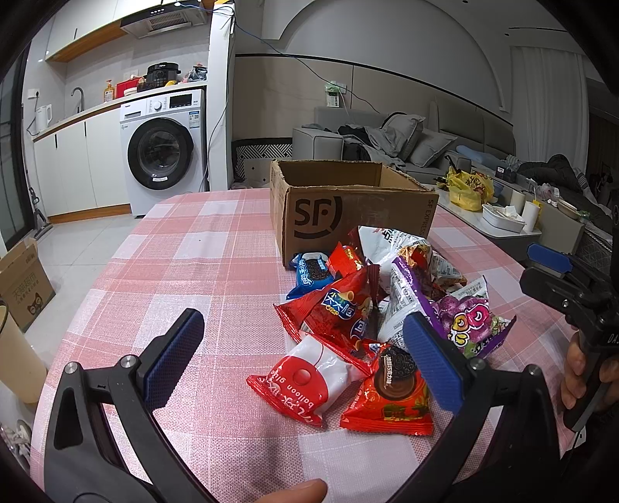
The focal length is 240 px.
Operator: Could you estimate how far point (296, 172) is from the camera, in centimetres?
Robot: I'd estimate 48.2 cm.
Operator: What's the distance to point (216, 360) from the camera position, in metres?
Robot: Its depth is about 0.218 m.
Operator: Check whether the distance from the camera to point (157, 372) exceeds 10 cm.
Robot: nope
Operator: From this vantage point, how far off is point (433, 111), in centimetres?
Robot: Somewhere near 276.2 cm.
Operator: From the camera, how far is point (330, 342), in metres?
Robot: 0.217 m from the camera.
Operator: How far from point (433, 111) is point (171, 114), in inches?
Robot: My estimate is 133.9 in.
